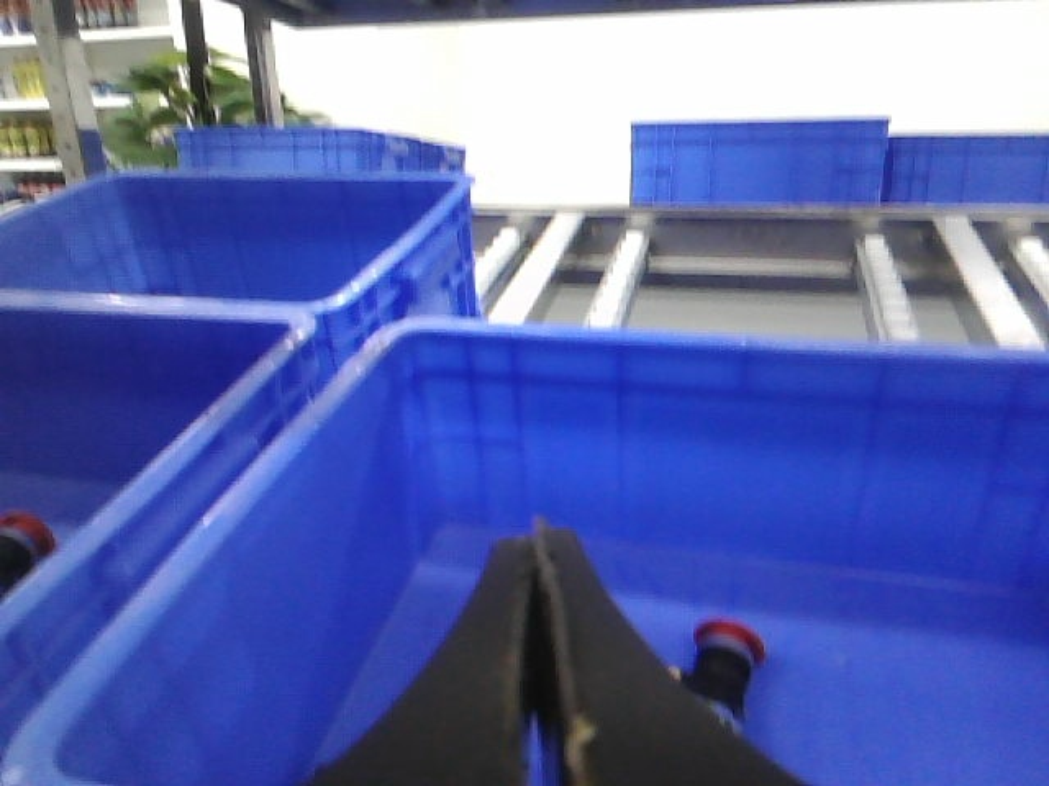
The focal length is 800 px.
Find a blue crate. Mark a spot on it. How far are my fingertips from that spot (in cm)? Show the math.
Where the fingertips would meet: at (540, 595), depth ≈ 11.7 cm
Blue crate: at (821, 162), depth ≈ 138.9 cm
Forward = object depth - fingertip depth = 138.9 - 11.7 = 127.2 cm
Right of the fingertips ≈ 51.4 cm
Down from the fingertips ≈ -39.4 cm
Straight-line distance = sqrt(forward^2 + right^2 + down^2) = sqrt(127.2^2 + 51.4^2 + (-39.4)^2) = 142.7 cm
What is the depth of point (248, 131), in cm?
161.9
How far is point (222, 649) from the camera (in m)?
0.333
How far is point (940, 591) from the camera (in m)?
0.485
